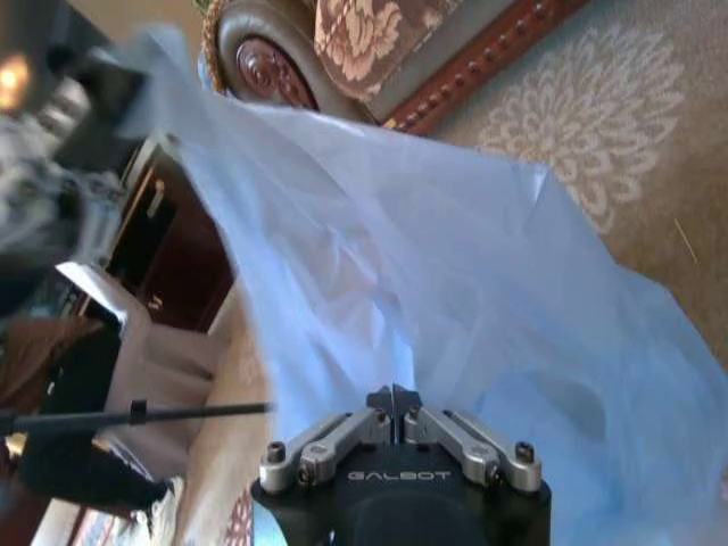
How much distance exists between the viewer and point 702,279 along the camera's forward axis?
1.555ft

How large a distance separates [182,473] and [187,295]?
85.9cm

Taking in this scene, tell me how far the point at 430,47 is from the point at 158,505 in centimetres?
170.7

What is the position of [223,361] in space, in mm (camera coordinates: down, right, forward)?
(305, -714, 1823)

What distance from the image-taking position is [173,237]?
7.245ft

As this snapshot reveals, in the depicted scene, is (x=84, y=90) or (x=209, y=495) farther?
(x=209, y=495)

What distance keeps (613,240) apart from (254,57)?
2.903 feet

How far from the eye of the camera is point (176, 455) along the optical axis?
5.430 ft

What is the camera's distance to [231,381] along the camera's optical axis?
5.367ft

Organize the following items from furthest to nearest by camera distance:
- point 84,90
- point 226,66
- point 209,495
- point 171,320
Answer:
point 171,320
point 209,495
point 226,66
point 84,90

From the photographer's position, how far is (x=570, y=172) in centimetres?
69.1

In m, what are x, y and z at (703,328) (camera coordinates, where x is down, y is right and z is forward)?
(0.046, 0.416, 0.455)

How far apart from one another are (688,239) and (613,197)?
12.6 centimetres

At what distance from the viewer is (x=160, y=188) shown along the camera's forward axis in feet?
7.16

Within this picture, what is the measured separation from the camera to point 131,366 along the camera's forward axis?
162.7 cm

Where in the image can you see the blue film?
(455, 296)

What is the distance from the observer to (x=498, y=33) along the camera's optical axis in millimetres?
790

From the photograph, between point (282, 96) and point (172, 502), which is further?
point (172, 502)
